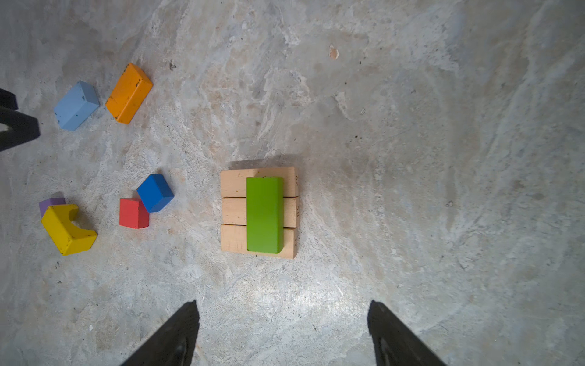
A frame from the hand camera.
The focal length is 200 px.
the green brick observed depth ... 17 centimetres
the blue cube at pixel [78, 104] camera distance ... 26 centimetres
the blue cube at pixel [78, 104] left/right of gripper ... left
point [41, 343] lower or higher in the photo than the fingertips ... lower
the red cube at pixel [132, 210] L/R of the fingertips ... left
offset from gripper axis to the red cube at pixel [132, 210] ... 17 centimetres to the left and 3 centimetres down
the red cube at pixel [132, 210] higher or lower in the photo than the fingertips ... higher
